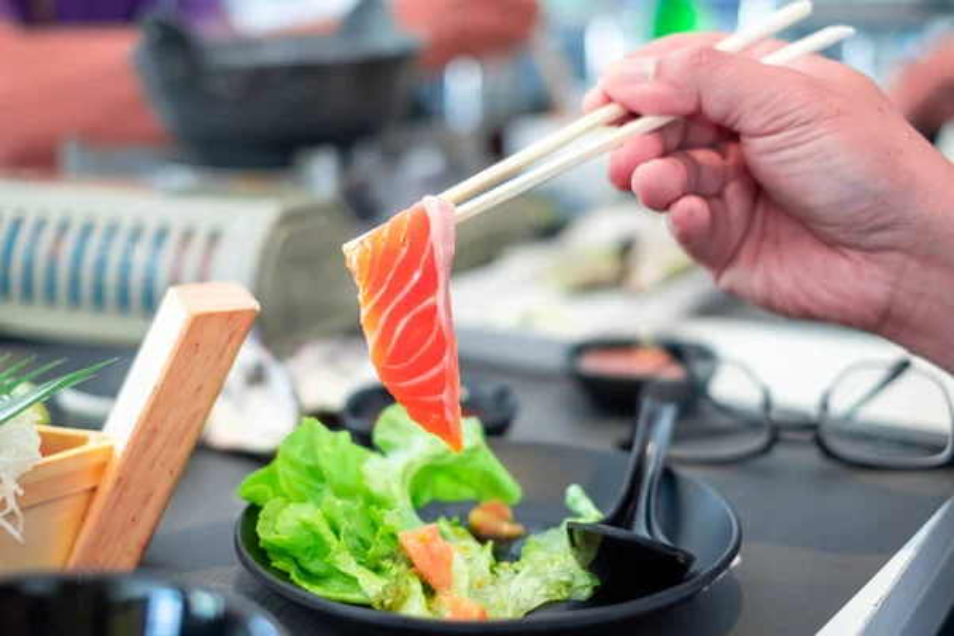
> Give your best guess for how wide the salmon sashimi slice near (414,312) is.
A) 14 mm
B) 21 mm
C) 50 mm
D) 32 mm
D) 32 mm
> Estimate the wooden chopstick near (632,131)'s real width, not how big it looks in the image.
6 mm
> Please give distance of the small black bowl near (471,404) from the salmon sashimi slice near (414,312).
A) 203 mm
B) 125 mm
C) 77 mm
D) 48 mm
A) 203 mm
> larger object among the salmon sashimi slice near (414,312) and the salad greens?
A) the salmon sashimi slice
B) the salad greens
B) the salad greens
